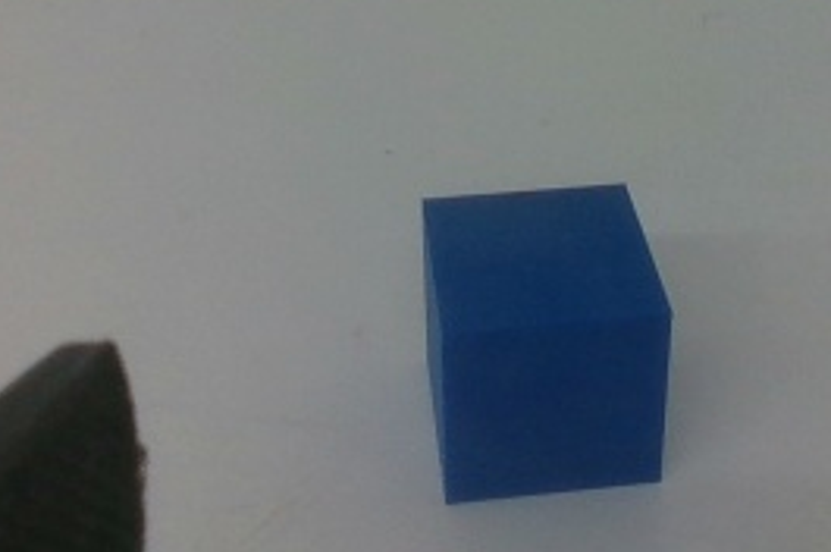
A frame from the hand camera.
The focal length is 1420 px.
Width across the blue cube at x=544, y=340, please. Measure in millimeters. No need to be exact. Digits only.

53

